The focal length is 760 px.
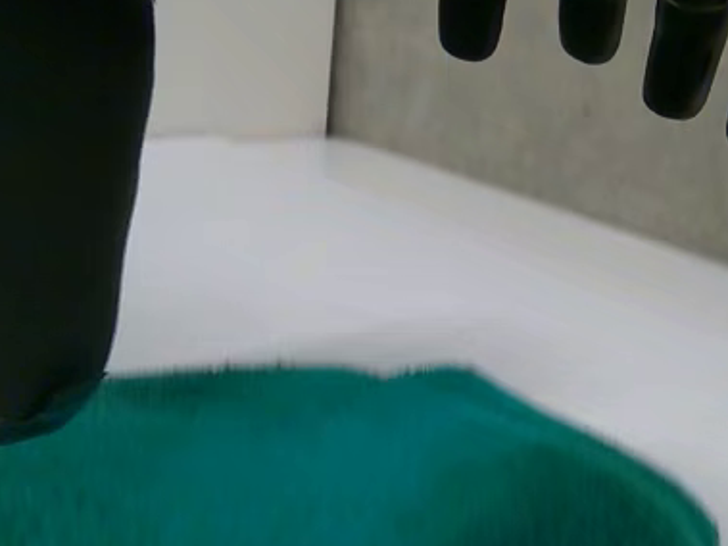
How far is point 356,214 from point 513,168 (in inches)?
9.36

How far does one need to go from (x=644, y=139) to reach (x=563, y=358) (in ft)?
1.16

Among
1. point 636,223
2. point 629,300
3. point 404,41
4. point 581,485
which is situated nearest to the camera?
point 581,485

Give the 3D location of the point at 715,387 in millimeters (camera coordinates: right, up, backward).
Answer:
(195, -63, -400)

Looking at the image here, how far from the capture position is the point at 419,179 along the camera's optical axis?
80.8 centimetres

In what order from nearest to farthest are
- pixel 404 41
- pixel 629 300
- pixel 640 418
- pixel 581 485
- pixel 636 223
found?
pixel 581 485
pixel 640 418
pixel 629 300
pixel 636 223
pixel 404 41

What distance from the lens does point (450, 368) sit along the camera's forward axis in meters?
0.32

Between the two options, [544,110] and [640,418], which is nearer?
[640,418]

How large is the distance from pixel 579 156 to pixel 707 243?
0.15 meters

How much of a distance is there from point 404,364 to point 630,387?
12.2 centimetres

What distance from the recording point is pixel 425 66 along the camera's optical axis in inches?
34.07

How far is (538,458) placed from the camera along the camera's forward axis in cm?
25.0

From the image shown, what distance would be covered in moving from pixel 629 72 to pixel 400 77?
0.961ft

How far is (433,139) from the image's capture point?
0.88 metres

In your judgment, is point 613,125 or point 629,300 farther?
point 613,125

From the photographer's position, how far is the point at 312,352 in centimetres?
39.4

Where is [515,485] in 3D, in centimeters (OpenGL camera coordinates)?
(5.0, -7.0, -24.1)

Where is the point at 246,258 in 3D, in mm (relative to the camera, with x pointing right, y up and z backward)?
(-76, 9, -514)

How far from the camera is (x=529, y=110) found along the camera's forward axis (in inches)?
30.47

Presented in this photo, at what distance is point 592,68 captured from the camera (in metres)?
0.72

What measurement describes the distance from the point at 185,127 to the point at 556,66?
39.6 cm

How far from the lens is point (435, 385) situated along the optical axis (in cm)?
30.4

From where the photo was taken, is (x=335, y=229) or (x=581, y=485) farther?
(x=335, y=229)
